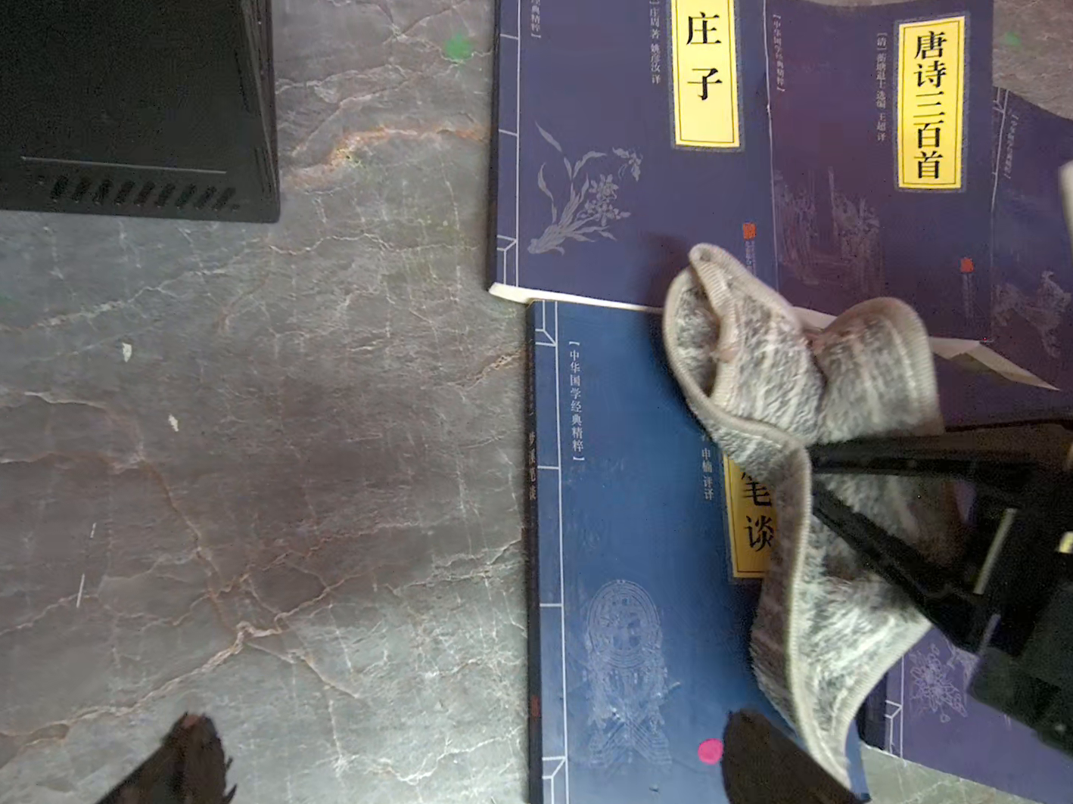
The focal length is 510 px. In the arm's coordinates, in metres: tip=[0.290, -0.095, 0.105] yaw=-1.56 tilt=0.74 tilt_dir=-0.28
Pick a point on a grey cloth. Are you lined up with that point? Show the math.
Grey cloth: at (798, 439)
Spot straight below the gripper: (408, 660)
Error right in the image ≈ 0.138 m
Error up in the image ≈ 0.075 m
Image right, in the arm's axes = (cos(yaw), sin(yaw)) = (cos(-1.56), sin(-1.56)) = (0.011, -1.000)
Image up, in the arm's axes = (-sin(yaw), cos(yaw)) = (1.000, 0.011)
Move = error right · image right + error up · image up = 0.138 · (0.011, -1.000) + 0.075 · (1.000, 0.011) = (0.077, -0.137) m
Target = tip + move = (0.290, -0.095) + (0.077, -0.137) = (0.367, -0.232) m
Distance to move = √(0.077² + (-0.137)²) = 0.157 m
Lined up (within 0.02 m)? 0.157 ≥ 0.02, so no
